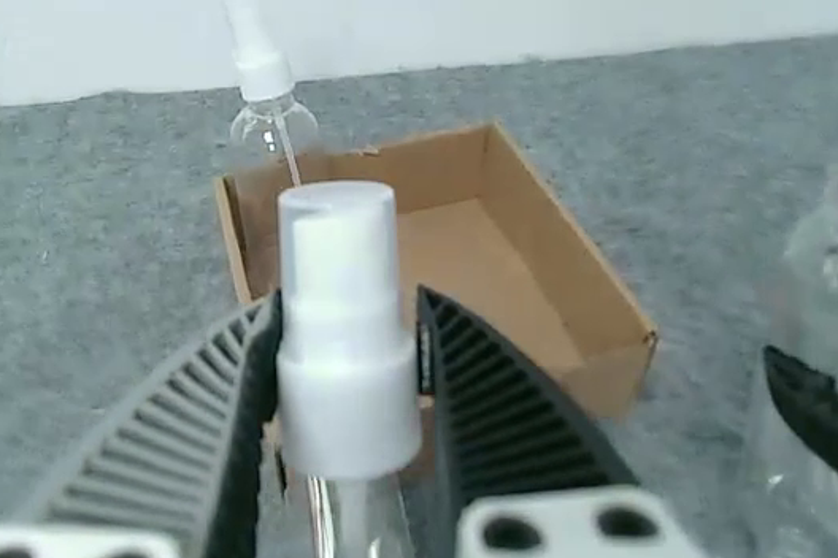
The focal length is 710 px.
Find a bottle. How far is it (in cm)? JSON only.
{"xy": [346, 354], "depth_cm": 11.4}
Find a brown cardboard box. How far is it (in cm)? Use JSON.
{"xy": [488, 236], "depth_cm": 41.4}
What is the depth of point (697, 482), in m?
0.323
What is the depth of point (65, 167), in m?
0.475
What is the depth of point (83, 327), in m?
0.376
